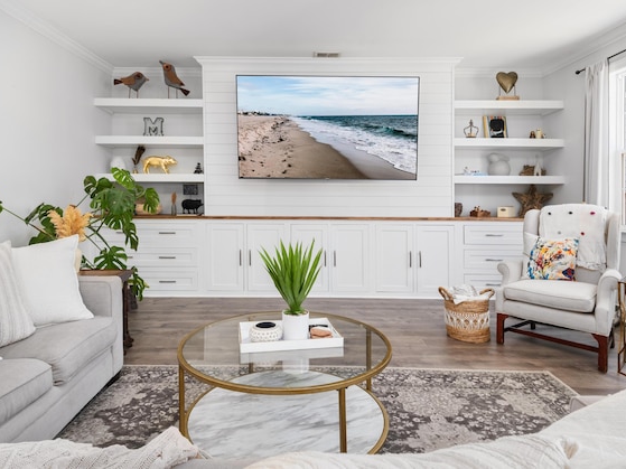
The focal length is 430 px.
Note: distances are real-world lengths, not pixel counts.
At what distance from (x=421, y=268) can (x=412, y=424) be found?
9.35 feet

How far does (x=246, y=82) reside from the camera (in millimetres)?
4609

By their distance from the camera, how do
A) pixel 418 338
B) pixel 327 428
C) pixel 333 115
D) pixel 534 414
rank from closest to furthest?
pixel 327 428 → pixel 534 414 → pixel 418 338 → pixel 333 115

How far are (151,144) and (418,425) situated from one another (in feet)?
14.3

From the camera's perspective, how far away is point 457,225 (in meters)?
4.64

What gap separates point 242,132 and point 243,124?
9 cm

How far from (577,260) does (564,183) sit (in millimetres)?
1891

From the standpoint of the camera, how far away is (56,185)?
4149 mm

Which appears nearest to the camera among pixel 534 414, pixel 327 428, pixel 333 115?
pixel 327 428

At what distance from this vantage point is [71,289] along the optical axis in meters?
2.34

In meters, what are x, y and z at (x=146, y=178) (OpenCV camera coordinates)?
(-1.86, -0.63, 4.84)

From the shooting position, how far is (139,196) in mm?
3844

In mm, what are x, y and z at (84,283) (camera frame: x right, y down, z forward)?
(-1306, 282, 2488)

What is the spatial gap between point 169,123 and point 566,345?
473 cm

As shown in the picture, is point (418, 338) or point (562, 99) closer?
point (418, 338)

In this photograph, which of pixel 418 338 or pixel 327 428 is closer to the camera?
pixel 327 428

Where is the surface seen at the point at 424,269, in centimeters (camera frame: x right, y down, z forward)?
(125, 39, 468)

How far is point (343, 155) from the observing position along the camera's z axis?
4697 millimetres

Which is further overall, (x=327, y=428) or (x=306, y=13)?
(x=306, y=13)

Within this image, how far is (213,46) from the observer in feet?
14.5

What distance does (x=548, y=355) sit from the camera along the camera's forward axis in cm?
291

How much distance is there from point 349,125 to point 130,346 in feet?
9.99

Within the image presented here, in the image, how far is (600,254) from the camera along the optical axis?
122 inches
